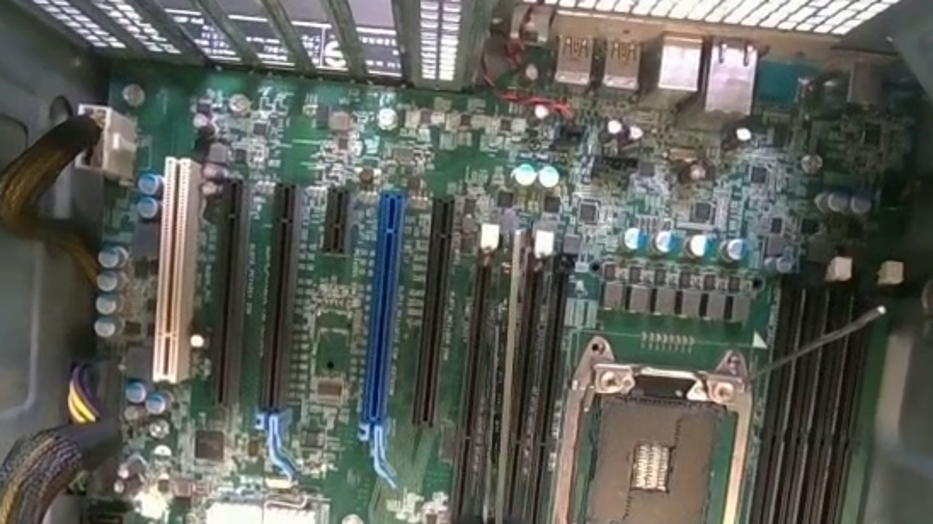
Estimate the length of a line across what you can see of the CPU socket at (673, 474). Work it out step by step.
True size ≈ 7.8 cm
Edges: (556, 461), (741, 482)
Apparent size = √((741 - 556)² + (482 - 461)²) = 186 px
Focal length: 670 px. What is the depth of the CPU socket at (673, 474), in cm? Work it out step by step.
Depth = focal length × true size / apparent size = 670 × 7.8 / 186 = 28.1 cm
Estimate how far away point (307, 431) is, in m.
0.273
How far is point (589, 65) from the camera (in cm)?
24.6
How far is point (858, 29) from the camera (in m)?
0.219
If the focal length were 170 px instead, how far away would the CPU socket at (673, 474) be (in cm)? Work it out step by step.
Depth = focal length × true size / apparent size = 170 × 7.8 / 186 = 7.1 cm
